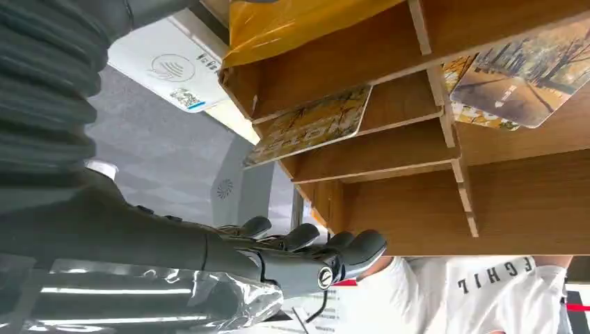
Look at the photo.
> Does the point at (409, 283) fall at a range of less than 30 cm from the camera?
No
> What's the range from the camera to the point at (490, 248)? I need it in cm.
Approx. 19.0 cm
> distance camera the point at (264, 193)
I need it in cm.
Approx. 136.9 cm
